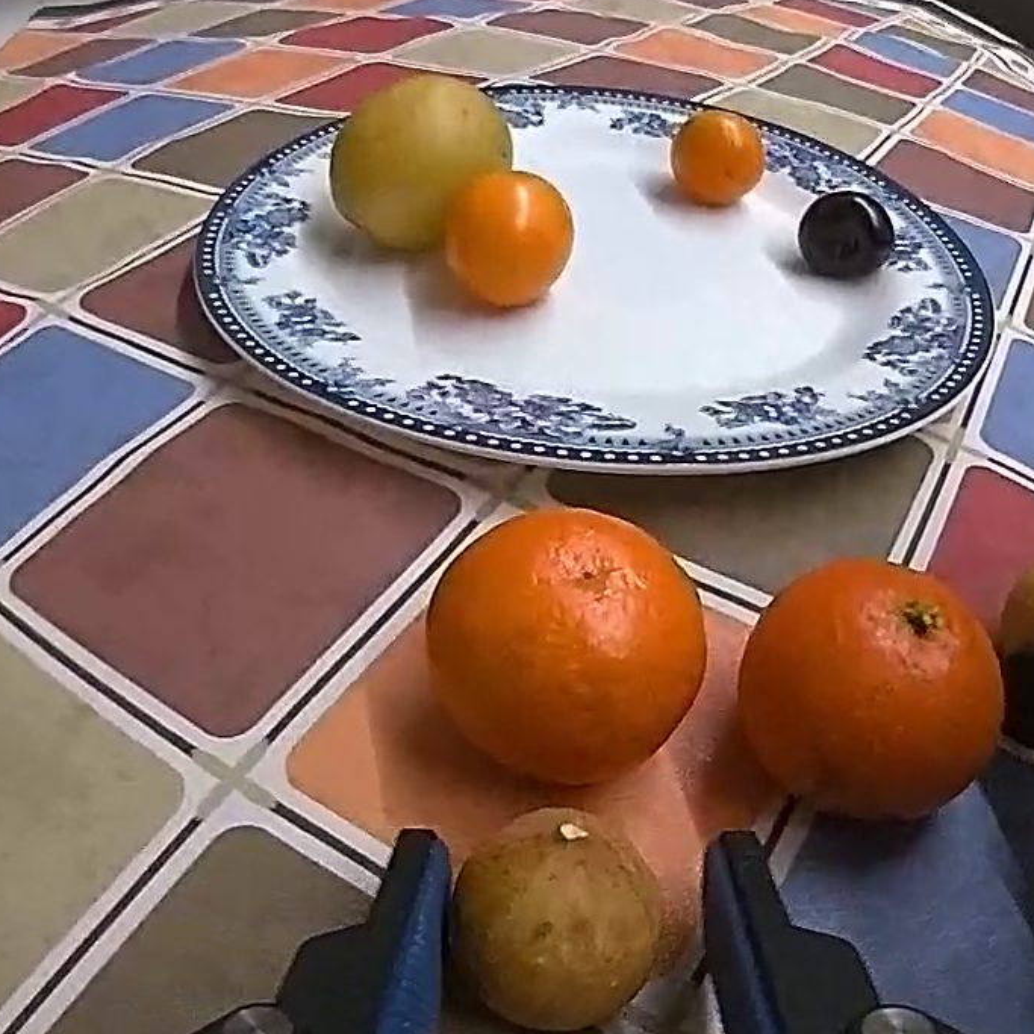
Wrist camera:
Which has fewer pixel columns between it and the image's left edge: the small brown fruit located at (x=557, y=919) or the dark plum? the small brown fruit
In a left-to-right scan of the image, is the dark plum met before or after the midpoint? after
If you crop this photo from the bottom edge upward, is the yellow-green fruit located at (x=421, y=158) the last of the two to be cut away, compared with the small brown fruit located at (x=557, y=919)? yes
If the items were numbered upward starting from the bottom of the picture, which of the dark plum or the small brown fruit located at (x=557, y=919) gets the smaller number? the small brown fruit
